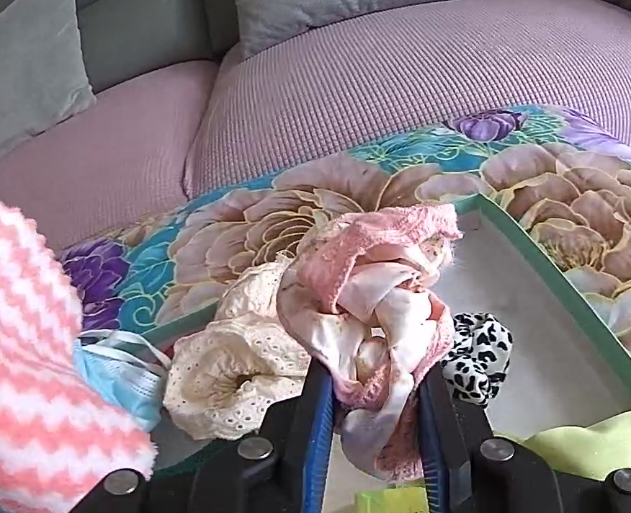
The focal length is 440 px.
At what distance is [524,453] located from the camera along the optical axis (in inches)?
2.89

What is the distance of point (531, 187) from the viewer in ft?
1.00

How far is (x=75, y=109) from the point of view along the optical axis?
749 millimetres

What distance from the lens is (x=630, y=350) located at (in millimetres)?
192

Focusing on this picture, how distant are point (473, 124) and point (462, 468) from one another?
15.04 inches

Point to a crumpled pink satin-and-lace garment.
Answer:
(373, 295)

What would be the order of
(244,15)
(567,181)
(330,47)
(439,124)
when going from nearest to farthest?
(567,181) < (439,124) < (330,47) < (244,15)

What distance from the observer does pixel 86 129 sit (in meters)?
0.68

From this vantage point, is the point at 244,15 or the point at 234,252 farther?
the point at 244,15

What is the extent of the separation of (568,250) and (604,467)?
16.3 cm

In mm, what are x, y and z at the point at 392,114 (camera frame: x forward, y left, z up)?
(454, -80, 152)

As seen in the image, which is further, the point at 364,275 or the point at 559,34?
the point at 559,34

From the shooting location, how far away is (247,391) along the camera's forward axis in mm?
216

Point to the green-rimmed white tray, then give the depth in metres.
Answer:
(554,341), 0.219 metres

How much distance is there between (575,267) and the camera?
0.797 feet

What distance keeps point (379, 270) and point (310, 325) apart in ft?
0.08

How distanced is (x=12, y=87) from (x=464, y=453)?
1.01 metres

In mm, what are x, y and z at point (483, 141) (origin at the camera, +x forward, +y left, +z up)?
(362, -147, 102)

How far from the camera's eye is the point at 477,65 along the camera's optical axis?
0.47 metres
